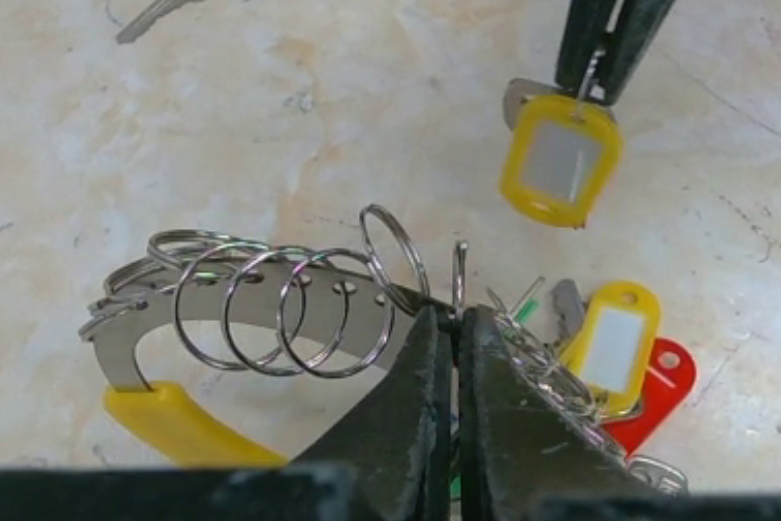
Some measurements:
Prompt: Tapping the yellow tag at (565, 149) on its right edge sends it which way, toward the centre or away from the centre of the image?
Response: Toward the centre

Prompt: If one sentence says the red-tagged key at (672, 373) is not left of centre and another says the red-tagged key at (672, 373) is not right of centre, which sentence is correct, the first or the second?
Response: The first

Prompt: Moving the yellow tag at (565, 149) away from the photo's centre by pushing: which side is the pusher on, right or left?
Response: Left

